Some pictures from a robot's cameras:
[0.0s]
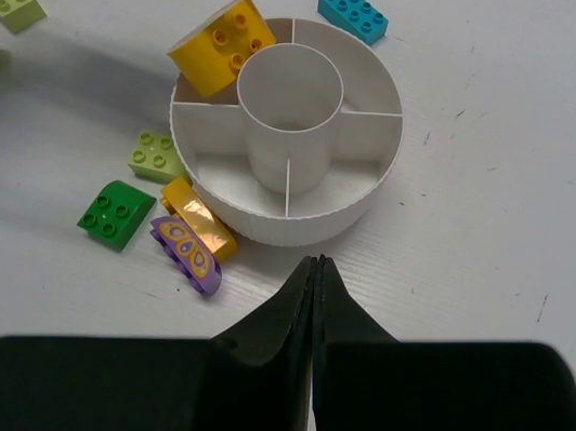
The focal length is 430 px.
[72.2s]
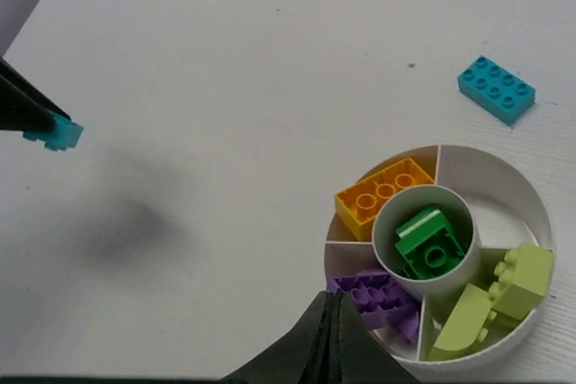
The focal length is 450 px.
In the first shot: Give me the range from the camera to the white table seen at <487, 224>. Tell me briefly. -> Somewhere near 36.3 centimeters.
